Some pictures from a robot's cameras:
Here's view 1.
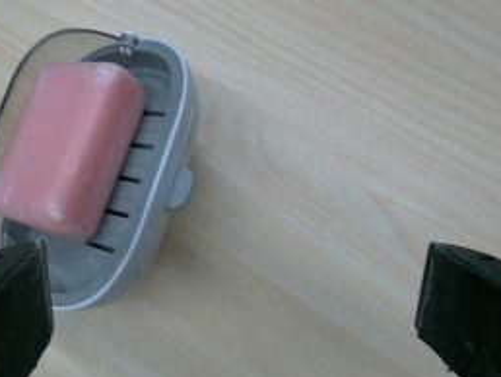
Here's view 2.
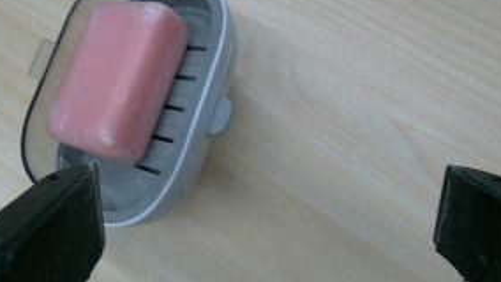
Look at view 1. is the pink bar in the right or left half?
left
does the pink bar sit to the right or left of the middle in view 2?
left
